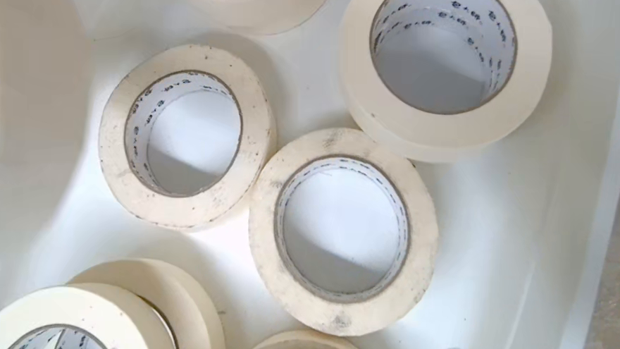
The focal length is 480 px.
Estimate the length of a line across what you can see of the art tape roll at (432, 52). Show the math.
True size ≈ 11.3 cm
Opposite edges: (340, 46), (550, 61)
Size in the image = √((550 − 340)² + (61 − 46)²) = 211 px
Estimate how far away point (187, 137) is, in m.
0.347
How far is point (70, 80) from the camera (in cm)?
14.4
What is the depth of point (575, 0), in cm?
31.3
